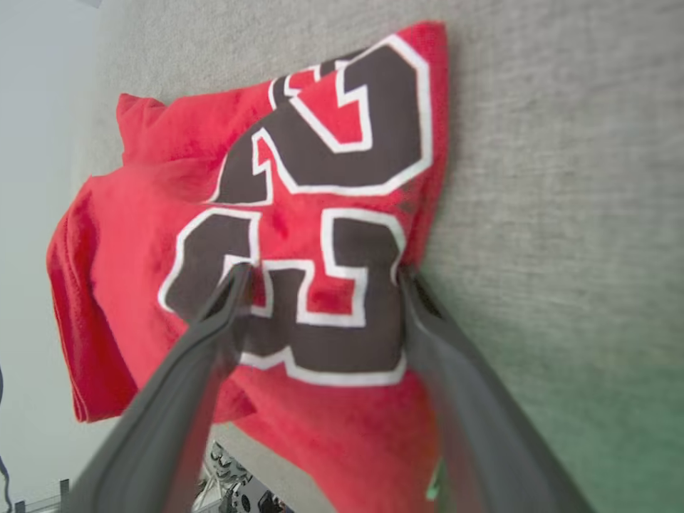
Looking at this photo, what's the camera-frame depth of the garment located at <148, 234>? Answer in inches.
5.1 inches

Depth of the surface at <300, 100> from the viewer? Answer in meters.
0.104 meters

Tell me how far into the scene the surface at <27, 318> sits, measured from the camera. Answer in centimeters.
69.4 centimeters

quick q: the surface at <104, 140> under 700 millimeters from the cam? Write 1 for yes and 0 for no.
1

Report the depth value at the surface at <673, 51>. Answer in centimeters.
6.5 centimeters

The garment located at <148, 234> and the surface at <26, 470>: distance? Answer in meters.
0.977 meters

